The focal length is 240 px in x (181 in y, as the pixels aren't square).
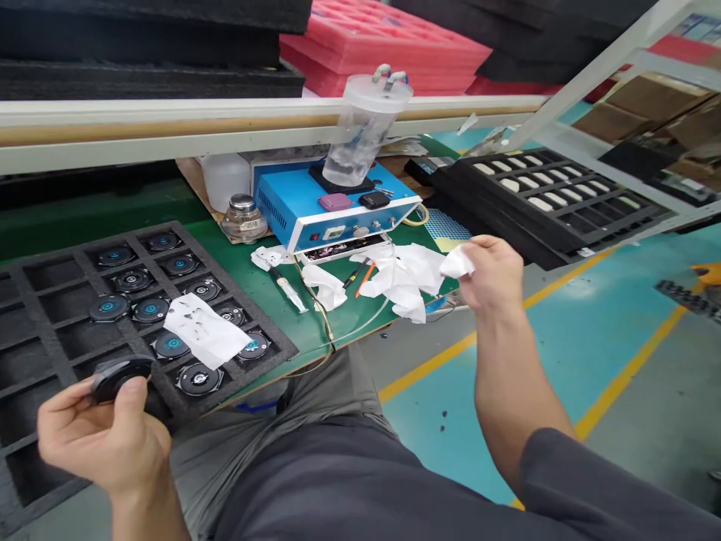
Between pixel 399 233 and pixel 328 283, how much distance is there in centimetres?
28.4

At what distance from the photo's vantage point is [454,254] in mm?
381

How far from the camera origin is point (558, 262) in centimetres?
55.0

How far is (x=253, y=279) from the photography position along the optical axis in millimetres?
392

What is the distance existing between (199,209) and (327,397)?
0.575 m

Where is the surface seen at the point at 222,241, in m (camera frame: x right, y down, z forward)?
(-0.259, -0.073, 0.417)

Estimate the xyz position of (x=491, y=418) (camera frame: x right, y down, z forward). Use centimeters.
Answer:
(16.1, 25.1, 35.5)

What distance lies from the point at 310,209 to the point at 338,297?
0.196 meters

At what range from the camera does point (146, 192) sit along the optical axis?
427 mm

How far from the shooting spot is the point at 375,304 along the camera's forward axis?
18.18 inches

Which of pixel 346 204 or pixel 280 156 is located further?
pixel 280 156

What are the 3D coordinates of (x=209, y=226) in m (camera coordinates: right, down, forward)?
(-0.291, -0.116, 0.422)

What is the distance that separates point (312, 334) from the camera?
0.386 meters

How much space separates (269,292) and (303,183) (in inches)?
9.58

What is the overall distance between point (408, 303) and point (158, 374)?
0.401m

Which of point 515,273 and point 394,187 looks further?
point 394,187

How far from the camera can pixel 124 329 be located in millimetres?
243

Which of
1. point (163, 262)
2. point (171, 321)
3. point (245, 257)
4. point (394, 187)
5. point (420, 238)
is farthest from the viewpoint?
point (420, 238)

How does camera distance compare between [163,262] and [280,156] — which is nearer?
[163,262]

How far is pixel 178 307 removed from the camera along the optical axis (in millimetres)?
281

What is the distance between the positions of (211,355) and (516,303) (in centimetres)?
39.0

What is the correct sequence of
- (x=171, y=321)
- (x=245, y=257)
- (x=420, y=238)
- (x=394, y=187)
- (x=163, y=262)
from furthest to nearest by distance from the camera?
1. (x=420, y=238)
2. (x=394, y=187)
3. (x=245, y=257)
4. (x=163, y=262)
5. (x=171, y=321)

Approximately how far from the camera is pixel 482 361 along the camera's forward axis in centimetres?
37.7
